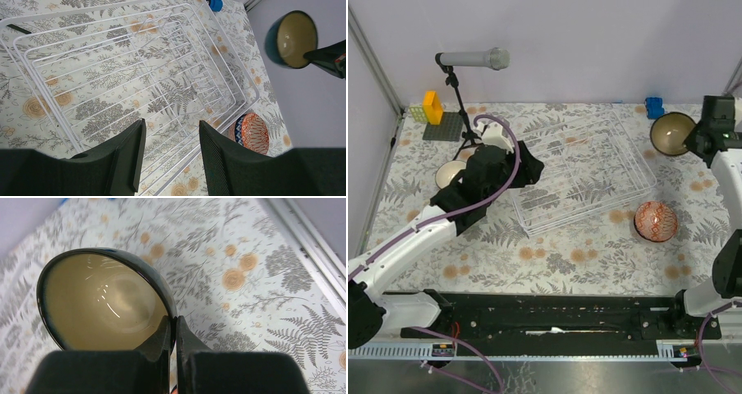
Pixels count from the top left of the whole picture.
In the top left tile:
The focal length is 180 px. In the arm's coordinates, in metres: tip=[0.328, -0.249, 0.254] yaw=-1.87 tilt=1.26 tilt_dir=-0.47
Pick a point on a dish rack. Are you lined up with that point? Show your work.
Dish rack: pixel (122, 81)
Going straight down, the gripper lands at: (113, 144)
Error right in the image ≈ 0.003 m
Error up in the image ≈ 0.137 m
Image right, in the arm's axes = (cos(yaw), sin(yaw)) = (cos(-1.87), sin(-1.87)) = (-0.295, -0.956)
Image up, in the arm's axes = (-sin(yaw), cos(yaw)) = (0.956, -0.295)
Move = error right * image right + error up * image up = 0.003 * (-0.295, -0.956) + 0.137 * (0.956, -0.295) = (0.130, -0.043) m
Goal = tip + move = (0.328, -0.249) + (0.130, -0.043) = (0.458, -0.292) m
Length of the move = sqrt(0.130^2 + (-0.043)^2) = 0.137 m
Lined up (within 0.02 m)? 0.137 >= 0.02, so no
